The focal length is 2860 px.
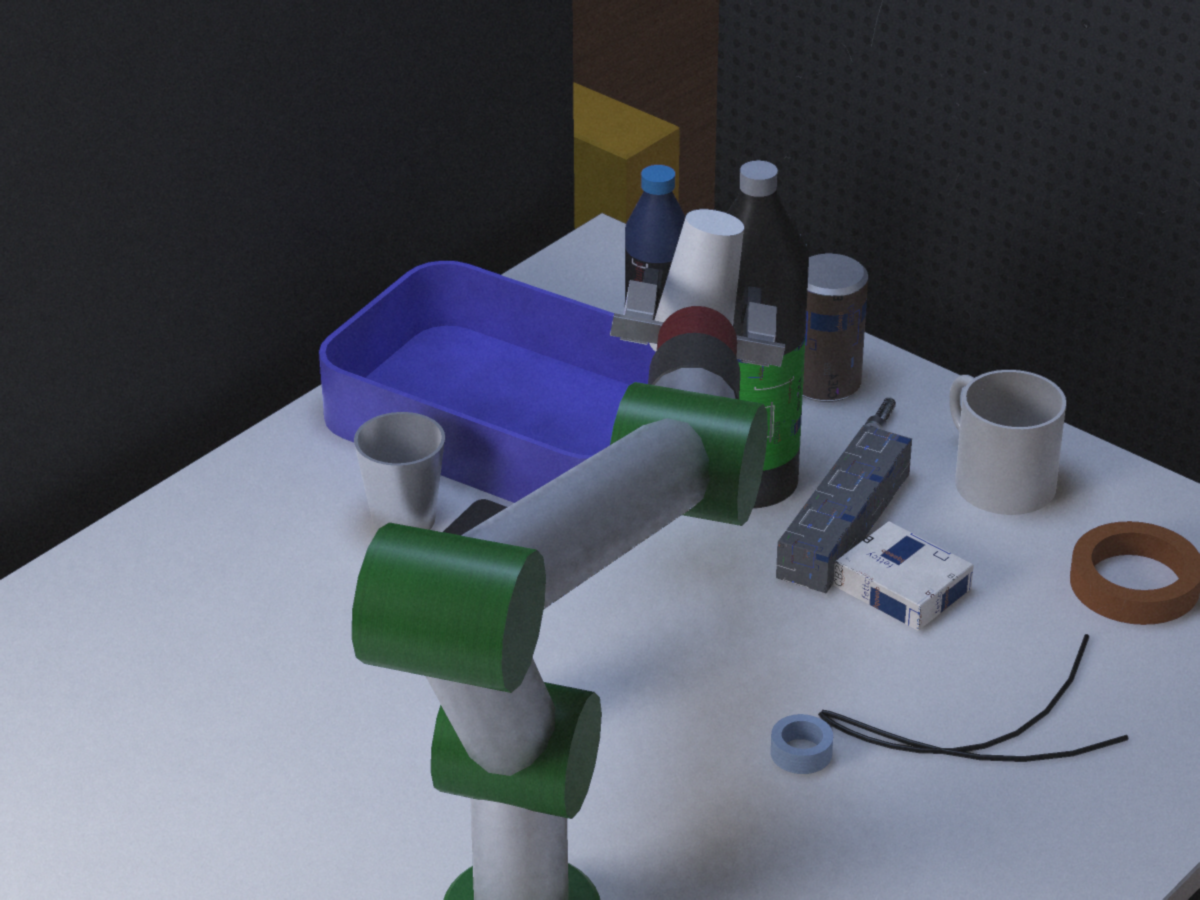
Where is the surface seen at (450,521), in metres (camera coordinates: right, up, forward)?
(-0.128, -0.061, 2.451)

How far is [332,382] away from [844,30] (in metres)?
0.649

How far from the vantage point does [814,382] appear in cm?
257.7

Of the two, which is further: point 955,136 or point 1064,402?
point 955,136

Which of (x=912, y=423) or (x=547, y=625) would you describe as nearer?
(x=547, y=625)

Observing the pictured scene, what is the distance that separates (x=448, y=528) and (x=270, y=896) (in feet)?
1.447

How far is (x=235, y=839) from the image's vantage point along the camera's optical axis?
84.21 inches

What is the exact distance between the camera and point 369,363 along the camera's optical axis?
2.618m

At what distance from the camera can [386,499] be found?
94.53 inches

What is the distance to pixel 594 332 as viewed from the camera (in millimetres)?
2598

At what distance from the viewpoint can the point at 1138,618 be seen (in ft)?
7.657

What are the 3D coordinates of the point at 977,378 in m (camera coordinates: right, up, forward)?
(0.324, 0.061, 2.463)

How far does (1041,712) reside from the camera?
2244 millimetres

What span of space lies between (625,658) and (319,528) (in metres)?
0.311

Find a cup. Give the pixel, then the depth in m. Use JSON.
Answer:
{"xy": [401, 467], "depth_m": 2.373}

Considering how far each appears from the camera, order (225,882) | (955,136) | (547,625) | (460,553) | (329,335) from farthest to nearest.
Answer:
1. (955,136)
2. (329,335)
3. (547,625)
4. (225,882)
5. (460,553)

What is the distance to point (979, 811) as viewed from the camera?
2161 mm

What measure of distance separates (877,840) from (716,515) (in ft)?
1.015
